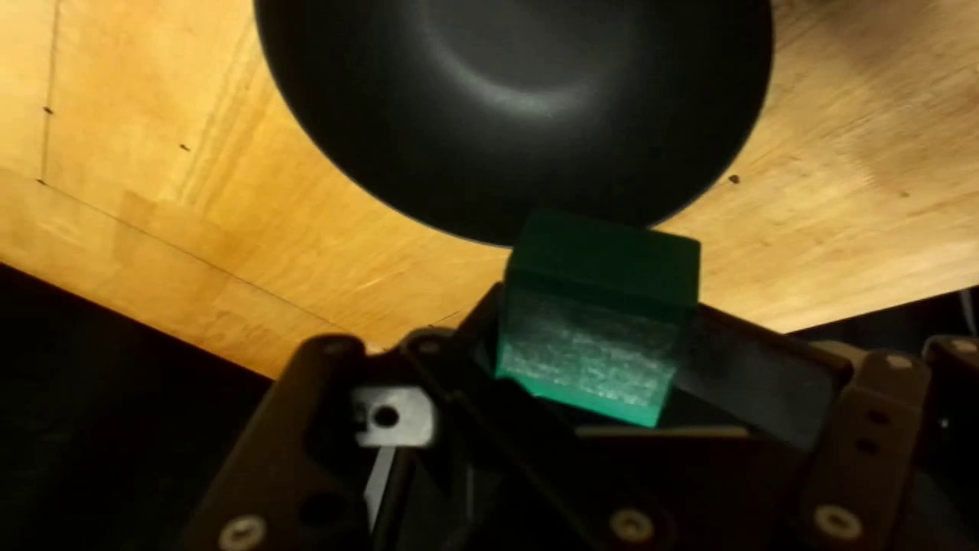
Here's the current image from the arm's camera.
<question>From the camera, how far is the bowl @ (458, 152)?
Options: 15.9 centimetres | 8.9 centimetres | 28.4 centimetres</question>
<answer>28.4 centimetres</answer>
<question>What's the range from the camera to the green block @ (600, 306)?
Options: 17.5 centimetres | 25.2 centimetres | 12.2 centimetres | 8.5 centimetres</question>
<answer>12.2 centimetres</answer>
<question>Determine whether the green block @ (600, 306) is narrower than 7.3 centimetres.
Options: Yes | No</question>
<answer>Yes</answer>
